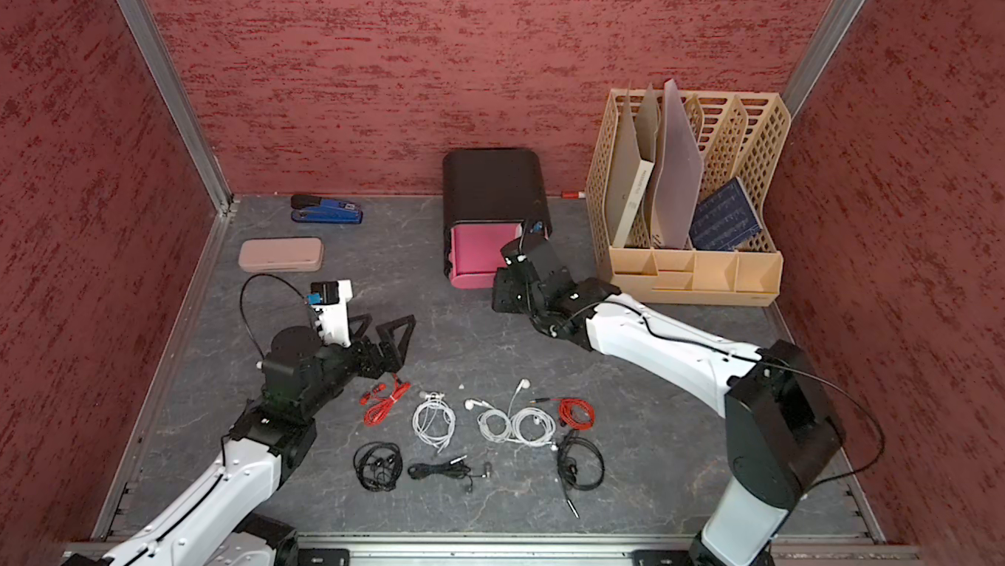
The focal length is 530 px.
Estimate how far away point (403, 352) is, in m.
0.751
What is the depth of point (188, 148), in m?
1.123
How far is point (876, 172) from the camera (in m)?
0.860
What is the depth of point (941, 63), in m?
0.743
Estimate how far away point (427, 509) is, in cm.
81.6
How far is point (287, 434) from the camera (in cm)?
61.6
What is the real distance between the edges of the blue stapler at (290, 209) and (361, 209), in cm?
15.6
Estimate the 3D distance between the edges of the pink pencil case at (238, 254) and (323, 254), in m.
0.176
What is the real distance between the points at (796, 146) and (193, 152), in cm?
122.9
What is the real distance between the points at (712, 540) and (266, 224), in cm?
99.5
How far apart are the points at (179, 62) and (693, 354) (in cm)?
100.1
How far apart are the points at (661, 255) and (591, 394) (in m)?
0.303
